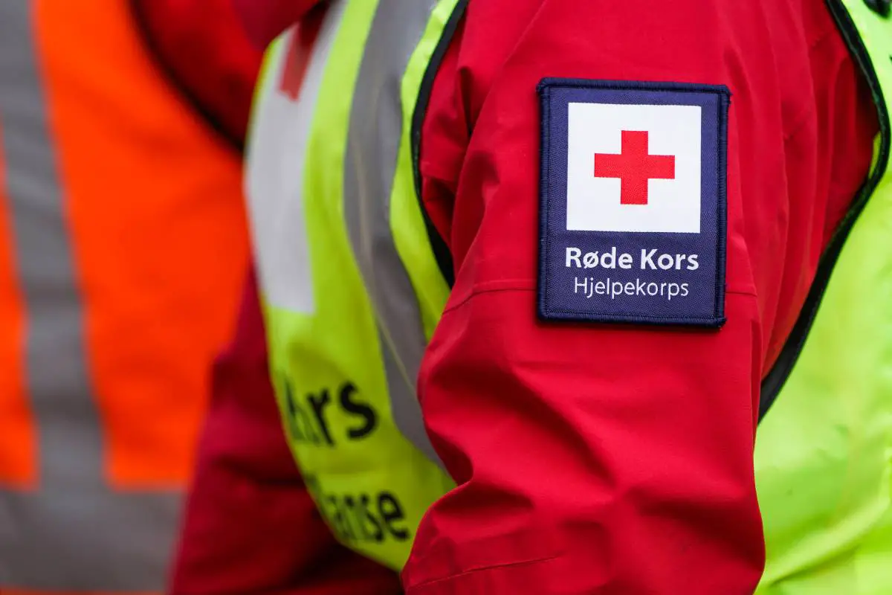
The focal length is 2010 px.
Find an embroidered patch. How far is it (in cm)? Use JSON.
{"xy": [632, 201], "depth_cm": 75.7}
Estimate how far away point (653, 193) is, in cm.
75.7
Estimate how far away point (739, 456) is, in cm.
74.7
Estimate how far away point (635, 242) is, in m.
0.756
